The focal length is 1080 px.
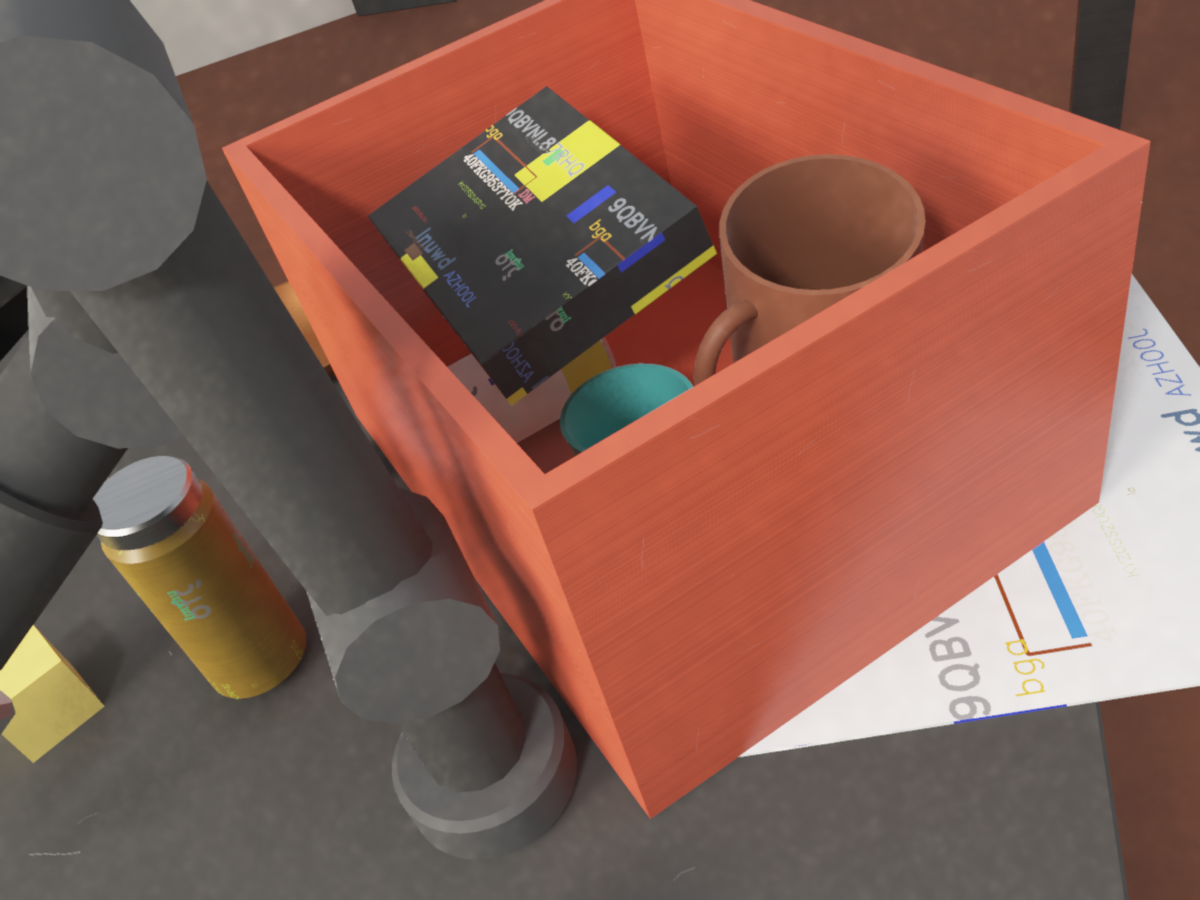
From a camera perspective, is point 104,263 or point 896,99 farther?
point 896,99

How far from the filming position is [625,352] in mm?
773

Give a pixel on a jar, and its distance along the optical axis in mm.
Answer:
(199, 576), 554 mm

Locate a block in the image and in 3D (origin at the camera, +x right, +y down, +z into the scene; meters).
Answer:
[44, 696], at (-0.317, 0.141, 0.615)

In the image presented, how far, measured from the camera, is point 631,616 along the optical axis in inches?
16.78

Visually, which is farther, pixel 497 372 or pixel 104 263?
pixel 497 372

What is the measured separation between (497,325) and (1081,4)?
5.815 feet

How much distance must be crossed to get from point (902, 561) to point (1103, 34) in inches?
70.67

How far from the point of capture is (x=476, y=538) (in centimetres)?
54.4

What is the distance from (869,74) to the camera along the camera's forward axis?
556mm

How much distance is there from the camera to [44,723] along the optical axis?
0.621 meters

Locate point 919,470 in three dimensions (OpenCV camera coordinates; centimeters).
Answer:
(14.3, 0.9, 48.0)

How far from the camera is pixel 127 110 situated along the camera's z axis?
0.268 metres

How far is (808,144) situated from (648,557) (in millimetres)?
331

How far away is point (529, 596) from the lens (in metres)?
0.484

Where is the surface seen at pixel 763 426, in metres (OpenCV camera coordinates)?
(0.062, -0.009, 0.408)

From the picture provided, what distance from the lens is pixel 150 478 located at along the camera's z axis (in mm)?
551

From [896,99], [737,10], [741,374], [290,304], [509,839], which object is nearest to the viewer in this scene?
[741,374]

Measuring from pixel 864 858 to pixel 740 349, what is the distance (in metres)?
0.243
